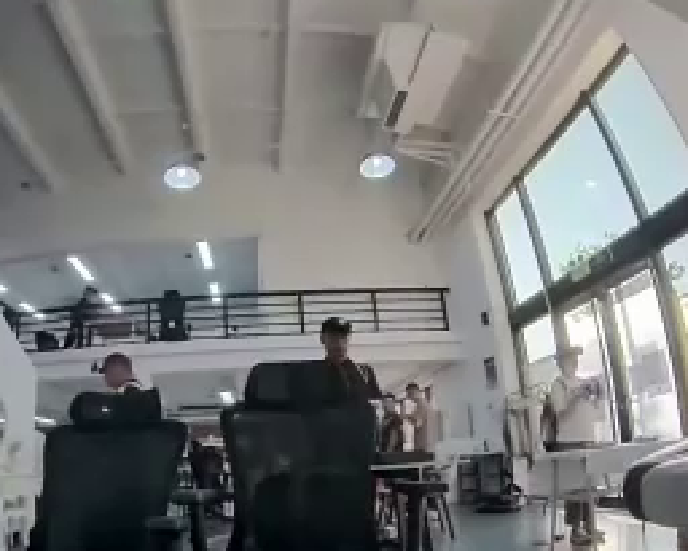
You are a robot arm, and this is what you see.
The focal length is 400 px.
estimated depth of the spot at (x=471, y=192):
6.77 m
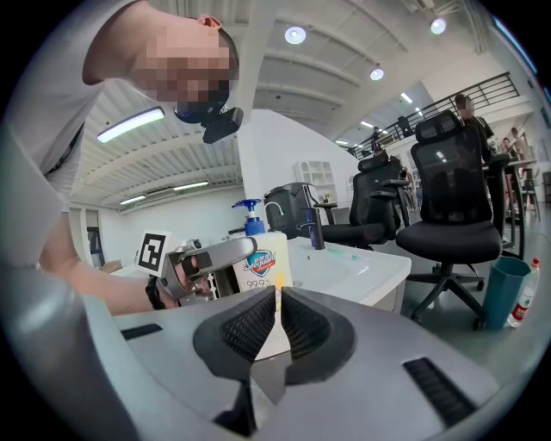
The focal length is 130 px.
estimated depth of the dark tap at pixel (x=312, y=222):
0.56 m
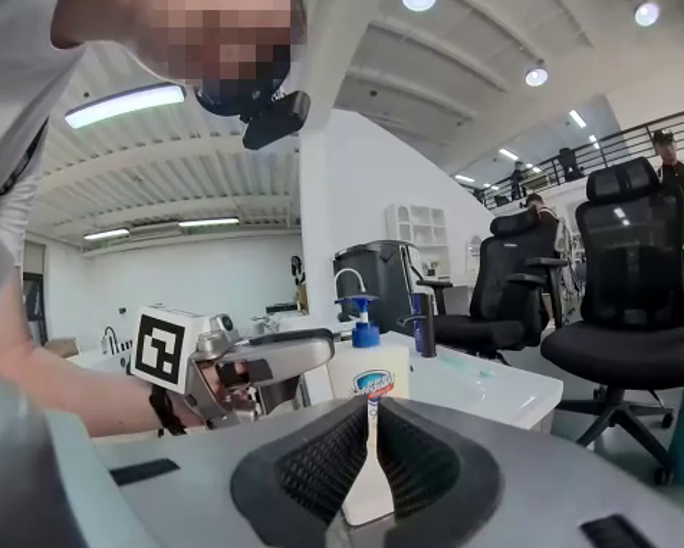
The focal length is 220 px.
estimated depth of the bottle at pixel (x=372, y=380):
0.20 m
